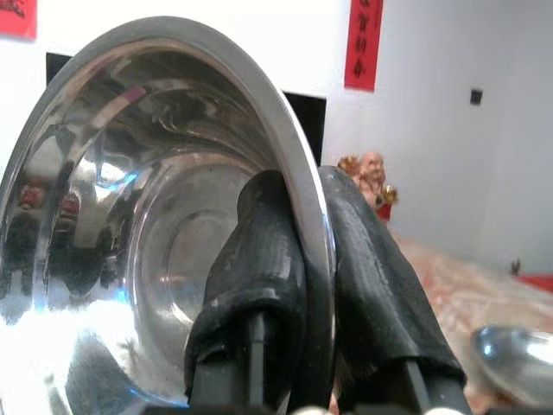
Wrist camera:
Give me the depth of the bowl at <130, 225>. Answer: Approx. 145mm
